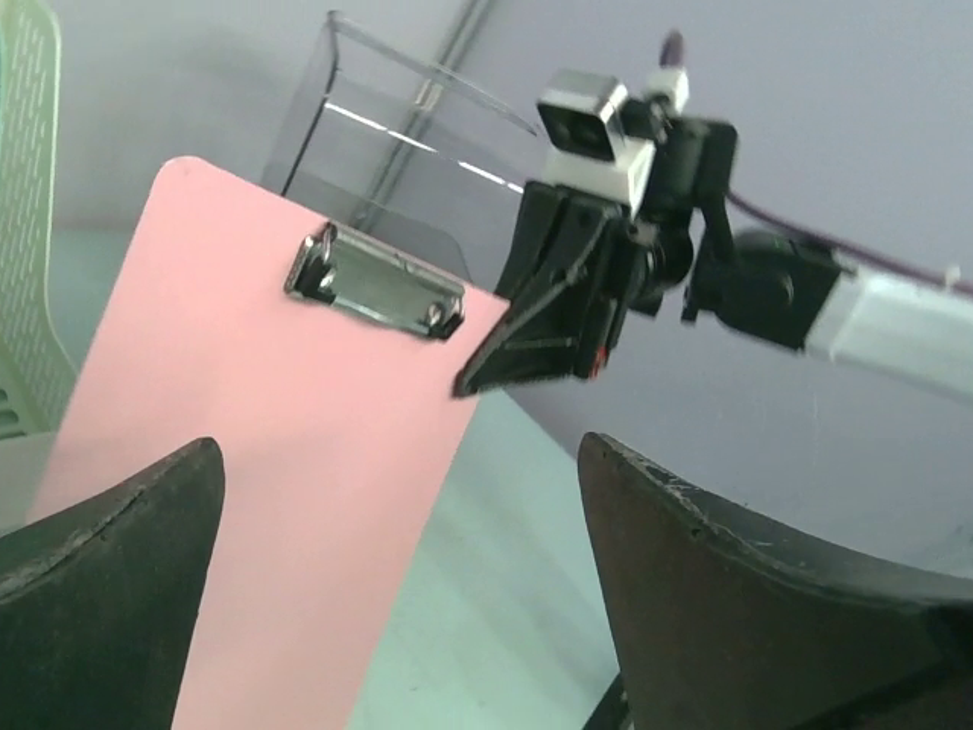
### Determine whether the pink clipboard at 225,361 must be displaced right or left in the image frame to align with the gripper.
right

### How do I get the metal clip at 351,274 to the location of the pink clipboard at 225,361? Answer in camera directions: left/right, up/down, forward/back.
left: 4.2 cm, then down: 3.2 cm, then back: 1.8 cm

